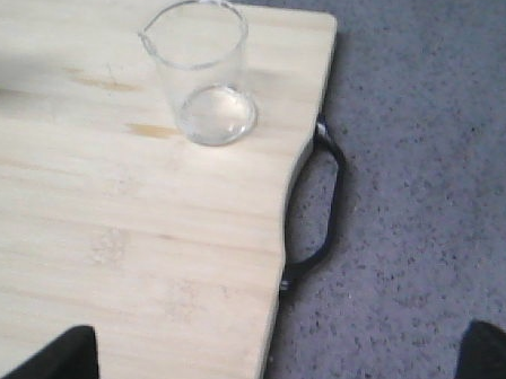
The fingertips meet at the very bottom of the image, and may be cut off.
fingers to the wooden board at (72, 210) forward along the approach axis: 16.4 centimeters
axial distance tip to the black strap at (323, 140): 20.3 centimeters
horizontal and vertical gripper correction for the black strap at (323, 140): right by 2.3 centimeters, then up by 0.0 centimeters
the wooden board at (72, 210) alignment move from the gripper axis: left by 10.6 centimeters, then down by 2.6 centimeters
